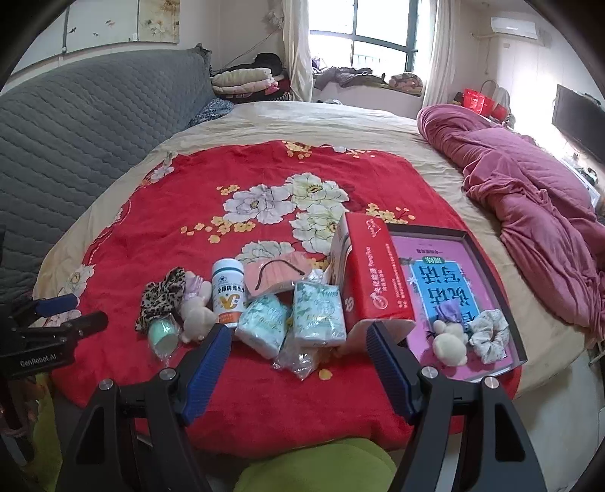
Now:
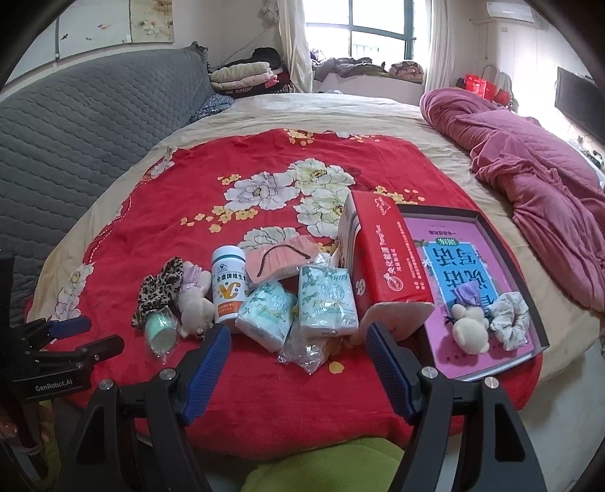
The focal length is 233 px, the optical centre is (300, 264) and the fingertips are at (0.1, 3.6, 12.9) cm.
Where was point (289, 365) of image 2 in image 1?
[283, 371]
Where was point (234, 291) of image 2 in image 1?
[233, 302]
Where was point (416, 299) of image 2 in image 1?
[399, 317]
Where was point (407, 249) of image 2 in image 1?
[394, 270]
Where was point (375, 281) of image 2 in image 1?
[362, 299]
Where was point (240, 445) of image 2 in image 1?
[237, 444]
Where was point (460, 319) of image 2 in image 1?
[440, 335]
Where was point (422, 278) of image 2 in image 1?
[406, 297]
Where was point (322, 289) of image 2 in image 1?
[315, 304]
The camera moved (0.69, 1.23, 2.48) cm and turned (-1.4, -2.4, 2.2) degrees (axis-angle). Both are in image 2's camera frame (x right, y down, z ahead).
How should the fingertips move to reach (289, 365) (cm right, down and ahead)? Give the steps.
Same point in image 1: (283, 371)
Lens distortion: small
Without the rotation = (283, 371) rotated by (1.4, 2.4, -2.2) degrees = (297, 364)
Disparity in x = 297 - 289 = 8 px, too small to triangulate
Depth ≈ 22.2 cm
Right of the camera ≈ -1.0 cm
Down from the camera ≈ 10.3 cm
From the fingertips = (right, down, depth) - fingertips = (-1.0, 10.3, 22.2) - (0.1, 3.6, 12.9) = (-1.1, 6.7, 9.3) cm
Between the fingers? no
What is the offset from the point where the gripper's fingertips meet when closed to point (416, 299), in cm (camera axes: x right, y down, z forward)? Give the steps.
Same point in image 1: (399, 317)
Lens distortion: too large to triangulate
Depth ≈ 19.2 cm
Right of the camera ≈ 10.6 cm
Down from the camera ≈ 3.2 cm
From the fingertips = (right, down, depth) - fingertips = (10.6, 3.2, 19.2) - (0.1, 3.6, 12.9) = (10.5, -0.4, 6.3) cm
Between the fingers? no
